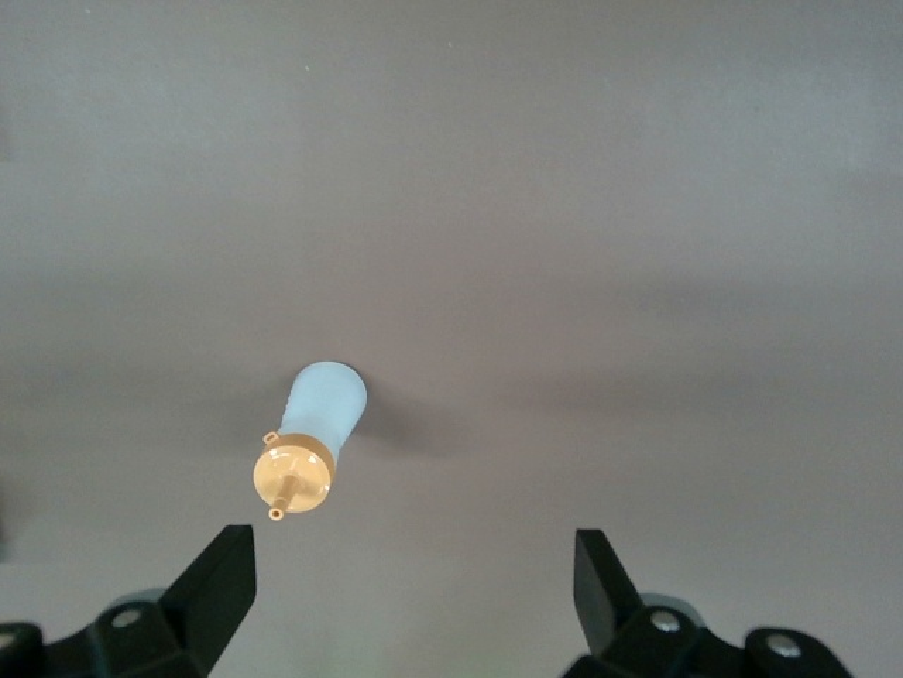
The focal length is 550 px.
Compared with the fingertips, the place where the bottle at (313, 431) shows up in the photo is higher.
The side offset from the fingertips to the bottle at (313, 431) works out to 3.5in left.
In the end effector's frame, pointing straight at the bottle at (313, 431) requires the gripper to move down.
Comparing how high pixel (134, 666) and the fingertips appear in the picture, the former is lower.
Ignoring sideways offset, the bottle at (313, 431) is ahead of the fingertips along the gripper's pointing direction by 9.1in.
